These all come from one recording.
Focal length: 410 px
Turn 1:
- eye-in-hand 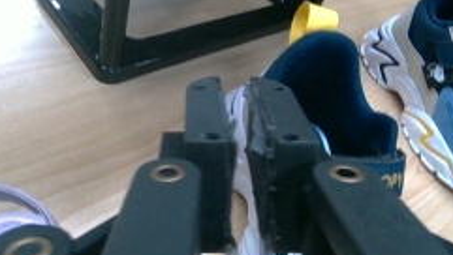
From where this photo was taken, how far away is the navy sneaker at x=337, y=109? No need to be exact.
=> 249 mm
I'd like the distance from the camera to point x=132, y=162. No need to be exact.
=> 264 mm
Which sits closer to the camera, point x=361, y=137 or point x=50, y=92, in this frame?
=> Point x=361, y=137
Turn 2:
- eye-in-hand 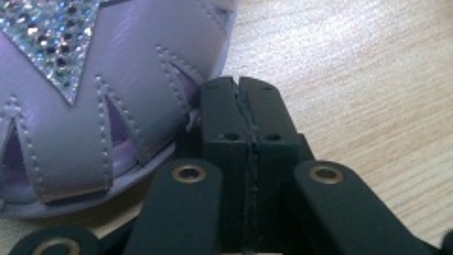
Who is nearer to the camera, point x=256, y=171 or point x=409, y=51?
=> Point x=256, y=171
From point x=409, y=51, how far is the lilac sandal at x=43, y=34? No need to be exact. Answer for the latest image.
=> 110 mm
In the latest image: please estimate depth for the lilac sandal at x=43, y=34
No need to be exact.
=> 76 mm
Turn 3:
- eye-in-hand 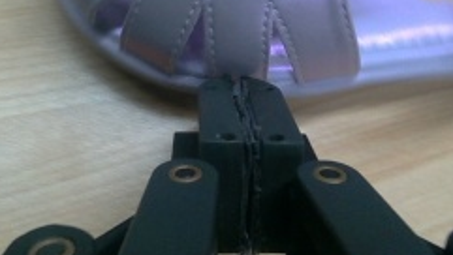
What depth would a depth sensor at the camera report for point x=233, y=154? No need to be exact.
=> 79 mm
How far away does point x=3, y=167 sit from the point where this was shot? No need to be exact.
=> 105 mm
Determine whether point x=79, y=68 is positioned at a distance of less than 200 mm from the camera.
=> Yes
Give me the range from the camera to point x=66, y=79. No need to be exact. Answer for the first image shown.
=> 292 mm
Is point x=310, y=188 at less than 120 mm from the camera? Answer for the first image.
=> Yes
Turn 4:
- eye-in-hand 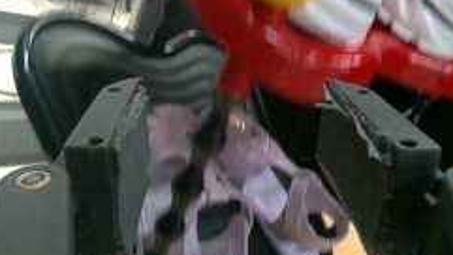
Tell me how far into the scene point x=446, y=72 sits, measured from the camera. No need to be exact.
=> 285 mm
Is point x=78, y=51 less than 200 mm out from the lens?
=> No
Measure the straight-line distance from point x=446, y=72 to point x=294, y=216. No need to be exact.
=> 162 mm
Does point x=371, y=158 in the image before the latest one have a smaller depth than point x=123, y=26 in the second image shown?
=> No
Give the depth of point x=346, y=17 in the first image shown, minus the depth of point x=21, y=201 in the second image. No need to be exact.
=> 392 mm
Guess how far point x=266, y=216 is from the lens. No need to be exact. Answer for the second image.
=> 83 mm
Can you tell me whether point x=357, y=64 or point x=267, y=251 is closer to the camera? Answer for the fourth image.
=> Point x=357, y=64
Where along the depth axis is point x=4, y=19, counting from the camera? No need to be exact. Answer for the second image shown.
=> 75 mm
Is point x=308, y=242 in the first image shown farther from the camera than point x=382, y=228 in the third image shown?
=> Yes
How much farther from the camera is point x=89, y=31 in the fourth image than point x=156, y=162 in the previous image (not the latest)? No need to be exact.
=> 255 mm
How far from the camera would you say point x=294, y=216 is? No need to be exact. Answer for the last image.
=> 353 mm
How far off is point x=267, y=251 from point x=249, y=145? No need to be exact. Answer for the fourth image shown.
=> 98 mm
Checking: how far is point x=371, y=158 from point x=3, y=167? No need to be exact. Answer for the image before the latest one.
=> 106 mm
